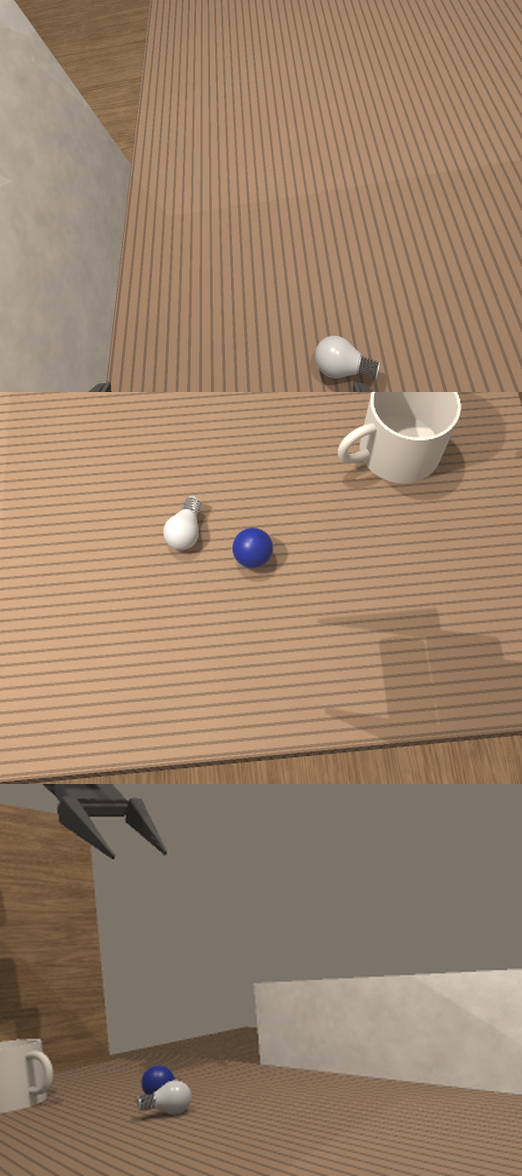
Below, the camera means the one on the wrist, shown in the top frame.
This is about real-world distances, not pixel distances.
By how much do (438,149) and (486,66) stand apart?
0.148 metres

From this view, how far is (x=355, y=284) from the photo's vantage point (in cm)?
43.5

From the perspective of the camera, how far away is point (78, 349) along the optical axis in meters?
0.946

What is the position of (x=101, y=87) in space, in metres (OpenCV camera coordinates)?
(-0.642, -0.437, 1.793)

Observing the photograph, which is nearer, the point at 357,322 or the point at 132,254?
the point at 357,322

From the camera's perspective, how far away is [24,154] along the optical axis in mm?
874

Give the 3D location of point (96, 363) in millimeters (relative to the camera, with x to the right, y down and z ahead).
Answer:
(-373, 379, 1009)

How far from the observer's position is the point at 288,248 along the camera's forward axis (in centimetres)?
46.9

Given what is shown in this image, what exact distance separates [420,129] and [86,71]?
1689 millimetres

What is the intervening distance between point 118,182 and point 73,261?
346 mm

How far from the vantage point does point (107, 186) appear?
120.7 centimetres

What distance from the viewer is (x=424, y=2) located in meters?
0.643

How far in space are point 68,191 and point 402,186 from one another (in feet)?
2.590

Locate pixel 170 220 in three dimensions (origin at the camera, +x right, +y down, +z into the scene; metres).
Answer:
(-0.104, 0.028, 0.516)

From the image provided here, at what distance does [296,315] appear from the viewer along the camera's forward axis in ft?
1.408

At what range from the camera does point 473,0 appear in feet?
2.055

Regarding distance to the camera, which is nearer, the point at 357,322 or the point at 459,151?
the point at 357,322

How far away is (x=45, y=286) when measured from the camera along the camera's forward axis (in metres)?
0.871

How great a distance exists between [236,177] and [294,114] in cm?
11.7

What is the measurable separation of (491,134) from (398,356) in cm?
27.6
